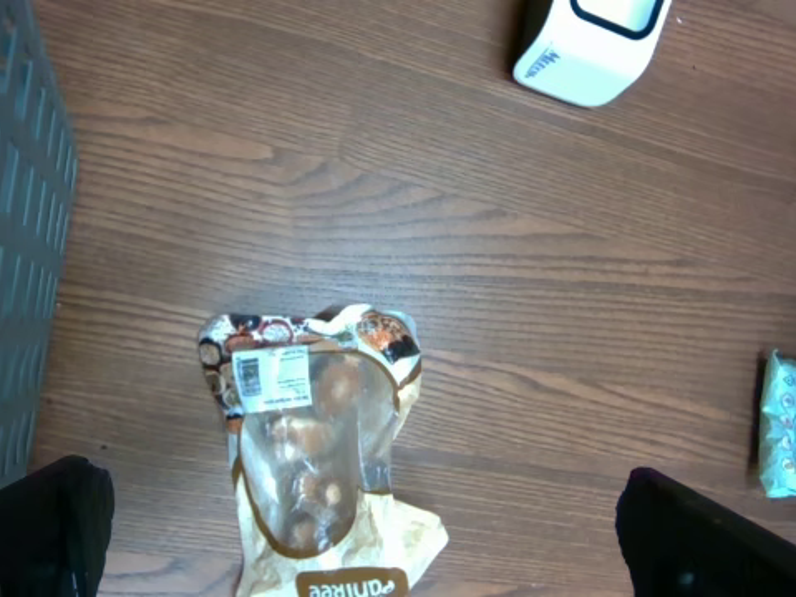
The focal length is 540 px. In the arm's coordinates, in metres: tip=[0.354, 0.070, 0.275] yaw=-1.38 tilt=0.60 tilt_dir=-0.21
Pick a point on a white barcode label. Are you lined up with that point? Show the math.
White barcode label: pixel (271, 370)
Where the gripper would land, going straight down: (254, 388)
Error right in the picture: about 0.009 m
Error up in the picture: about 0.011 m
Picture right, in the arm's axes = (cos(yaw), sin(yaw)) = (cos(-1.38), sin(-1.38)) = (0.190, -0.982)
Picture up, in the arm's axes = (-sin(yaw), cos(yaw)) = (0.982, 0.190)
Move = error right * picture right + error up * picture up = 0.009 * (0.190, -0.982) + 0.011 * (0.982, 0.190) = (0.013, -0.007) m
Target = tip + move = (0.354, 0.070) + (0.013, -0.007) = (0.367, 0.063) m
Distance to move = sqrt(0.013^2 + (-0.007)^2) = 0.015 m
Lined up (within 0.02 m)? 0.015 < 0.02, so yes
